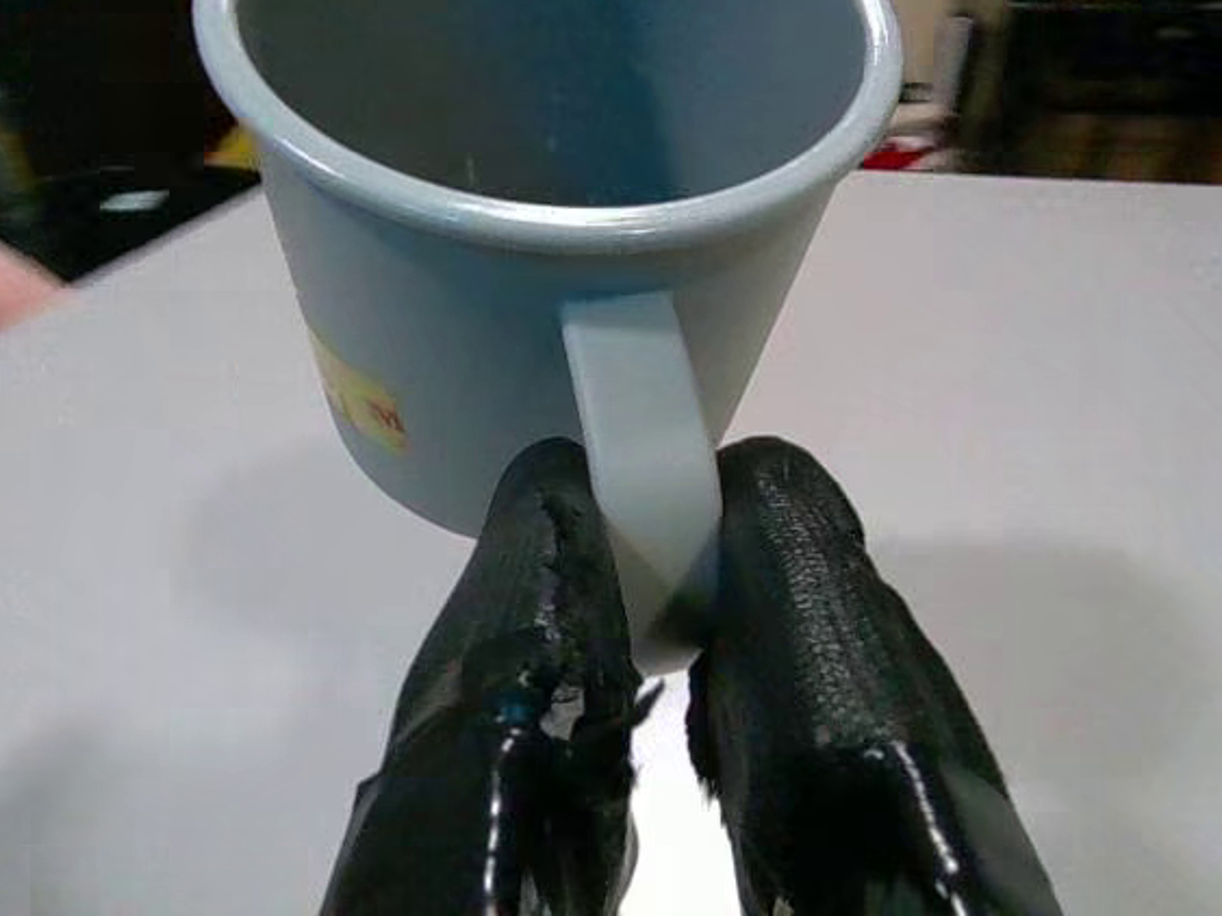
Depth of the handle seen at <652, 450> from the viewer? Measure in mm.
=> 81
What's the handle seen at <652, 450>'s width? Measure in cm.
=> 1.1
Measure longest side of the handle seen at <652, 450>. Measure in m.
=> 0.035
